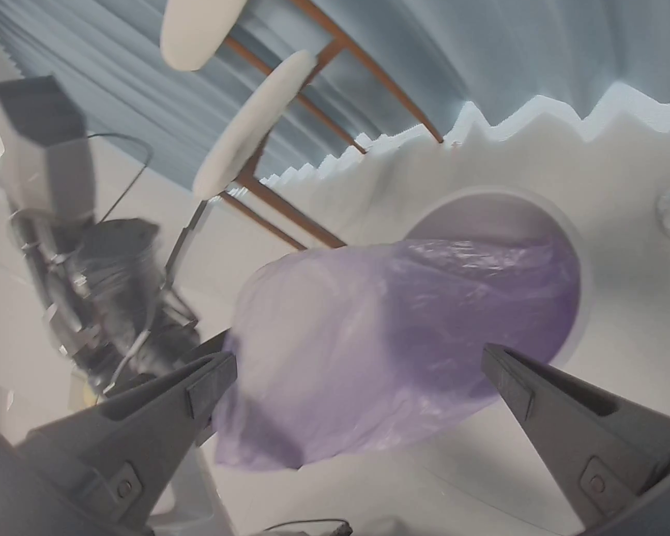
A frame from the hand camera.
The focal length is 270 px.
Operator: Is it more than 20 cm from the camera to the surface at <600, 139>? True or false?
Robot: True
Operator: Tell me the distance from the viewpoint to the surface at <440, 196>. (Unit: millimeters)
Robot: 605 mm
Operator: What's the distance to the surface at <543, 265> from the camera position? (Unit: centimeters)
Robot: 19.1 cm
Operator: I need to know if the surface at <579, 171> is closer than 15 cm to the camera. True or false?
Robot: False
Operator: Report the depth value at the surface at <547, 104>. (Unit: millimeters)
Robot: 427 mm
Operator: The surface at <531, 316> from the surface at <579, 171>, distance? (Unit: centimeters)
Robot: 40.1 cm
